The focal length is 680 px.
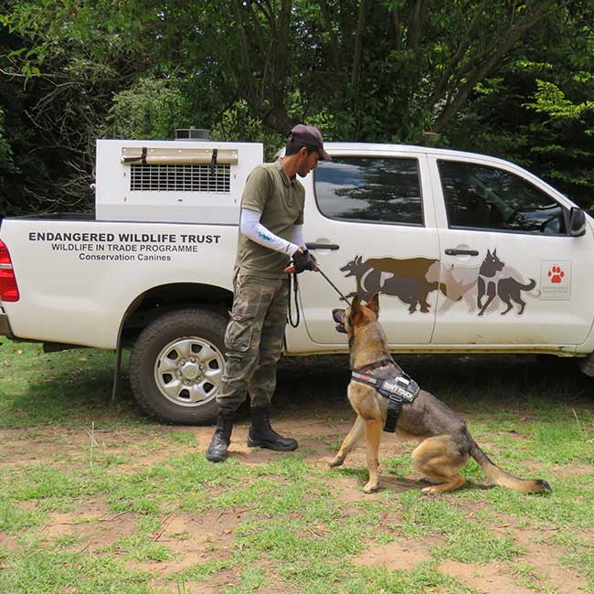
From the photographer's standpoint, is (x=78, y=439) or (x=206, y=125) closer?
(x=78, y=439)

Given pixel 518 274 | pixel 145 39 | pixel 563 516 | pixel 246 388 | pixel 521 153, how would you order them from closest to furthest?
pixel 563 516
pixel 246 388
pixel 518 274
pixel 145 39
pixel 521 153

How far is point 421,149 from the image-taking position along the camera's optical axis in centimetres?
517

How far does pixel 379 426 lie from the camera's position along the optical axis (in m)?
3.84

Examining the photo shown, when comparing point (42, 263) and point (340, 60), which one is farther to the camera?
point (340, 60)

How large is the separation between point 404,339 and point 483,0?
11.9 feet

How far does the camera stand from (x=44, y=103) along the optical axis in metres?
13.3

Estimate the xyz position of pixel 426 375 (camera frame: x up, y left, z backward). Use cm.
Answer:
(-74, -122, -644)

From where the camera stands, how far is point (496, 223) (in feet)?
17.0

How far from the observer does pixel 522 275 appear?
5.06m

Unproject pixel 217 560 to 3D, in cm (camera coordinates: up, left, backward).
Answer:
(-115, 35, -299)

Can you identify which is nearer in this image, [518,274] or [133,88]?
[518,274]

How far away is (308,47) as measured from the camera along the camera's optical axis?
307 inches

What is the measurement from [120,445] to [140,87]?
8.68 m

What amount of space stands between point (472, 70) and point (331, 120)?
1639mm

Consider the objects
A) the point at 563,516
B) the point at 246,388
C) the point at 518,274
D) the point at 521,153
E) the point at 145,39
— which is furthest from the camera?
the point at 521,153

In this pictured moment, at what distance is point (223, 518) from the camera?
11.2 feet

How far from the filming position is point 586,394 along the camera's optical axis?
5.95m

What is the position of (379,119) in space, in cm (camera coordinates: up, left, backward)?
(189, -88, -726)

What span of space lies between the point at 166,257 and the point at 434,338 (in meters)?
2.03

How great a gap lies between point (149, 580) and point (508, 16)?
6.36m

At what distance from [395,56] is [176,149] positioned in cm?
275

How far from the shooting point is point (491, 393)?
589 centimetres
